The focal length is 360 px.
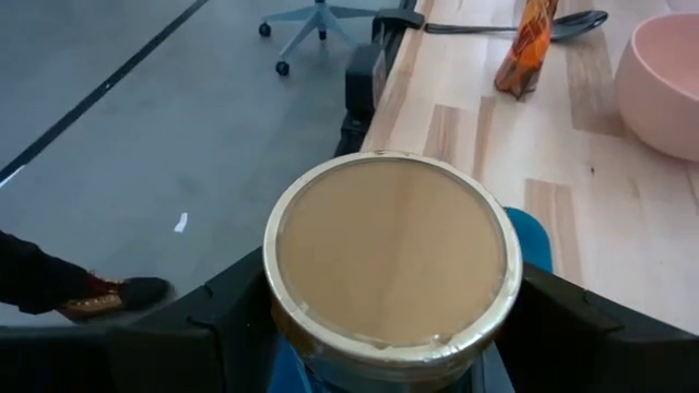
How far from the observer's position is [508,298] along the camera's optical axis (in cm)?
7.2

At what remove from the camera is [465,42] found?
0.422 meters

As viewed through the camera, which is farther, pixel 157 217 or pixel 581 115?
pixel 157 217

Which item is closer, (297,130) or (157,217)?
(157,217)

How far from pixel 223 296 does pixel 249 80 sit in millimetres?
1844

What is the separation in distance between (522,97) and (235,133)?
1.364m

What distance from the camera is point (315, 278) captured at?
78mm

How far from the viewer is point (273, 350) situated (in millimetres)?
92

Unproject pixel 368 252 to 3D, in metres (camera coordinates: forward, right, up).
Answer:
(0.083, 0.004, -0.013)

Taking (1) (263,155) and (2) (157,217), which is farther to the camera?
(1) (263,155)

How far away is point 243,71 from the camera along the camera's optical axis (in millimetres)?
1789

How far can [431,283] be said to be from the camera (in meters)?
0.076

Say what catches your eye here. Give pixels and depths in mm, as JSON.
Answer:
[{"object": "round tan-lidded tub", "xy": [390, 260], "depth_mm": 81}]

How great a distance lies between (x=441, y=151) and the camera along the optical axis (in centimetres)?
31.9

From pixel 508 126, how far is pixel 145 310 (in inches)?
44.92

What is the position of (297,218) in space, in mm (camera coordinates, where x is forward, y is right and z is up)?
(89, -13, -5)

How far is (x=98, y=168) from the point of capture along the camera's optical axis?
1423 millimetres

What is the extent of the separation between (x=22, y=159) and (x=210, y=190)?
84.3 cm
